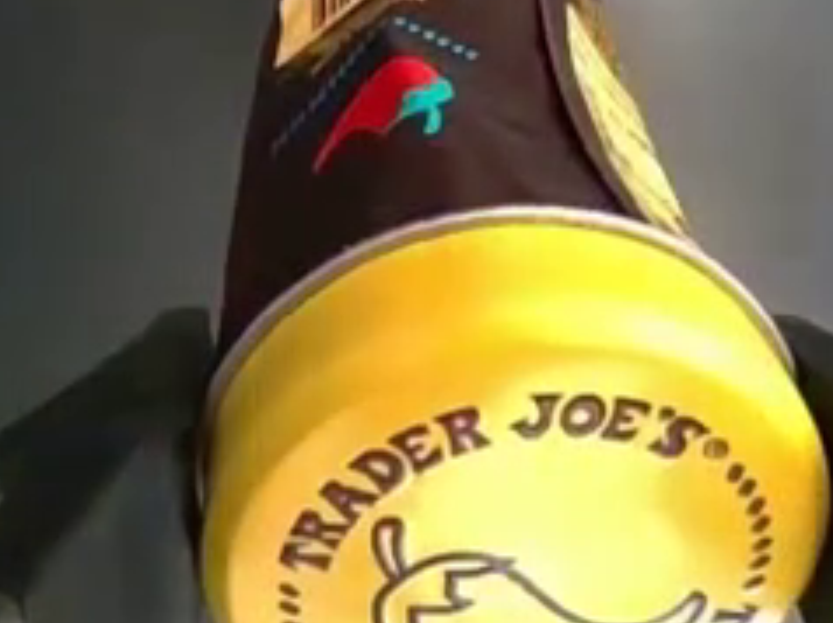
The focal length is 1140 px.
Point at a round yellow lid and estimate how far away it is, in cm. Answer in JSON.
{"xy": [519, 470], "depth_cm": 8.0}
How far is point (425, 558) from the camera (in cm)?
8.4
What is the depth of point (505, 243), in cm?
8.2
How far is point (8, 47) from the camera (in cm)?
20.2
